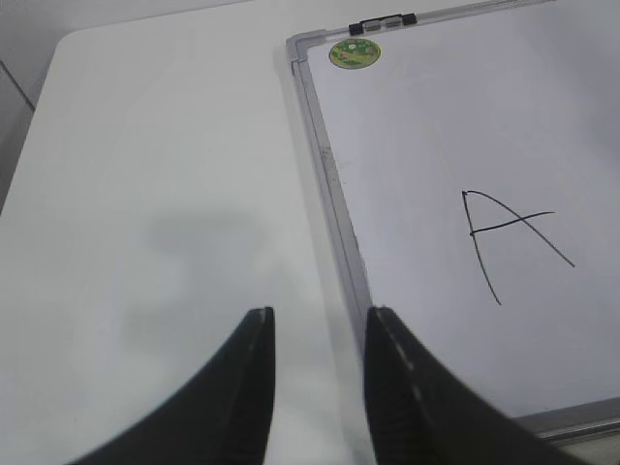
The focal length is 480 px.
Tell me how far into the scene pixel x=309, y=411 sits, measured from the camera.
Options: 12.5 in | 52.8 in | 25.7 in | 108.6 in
12.5 in
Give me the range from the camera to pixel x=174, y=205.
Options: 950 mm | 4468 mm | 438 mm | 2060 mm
438 mm
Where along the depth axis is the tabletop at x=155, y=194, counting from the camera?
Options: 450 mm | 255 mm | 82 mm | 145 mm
450 mm
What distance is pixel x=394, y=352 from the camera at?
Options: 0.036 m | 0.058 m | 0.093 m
0.093 m
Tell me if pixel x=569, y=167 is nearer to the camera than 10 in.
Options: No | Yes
No
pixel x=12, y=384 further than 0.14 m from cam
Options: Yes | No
Yes
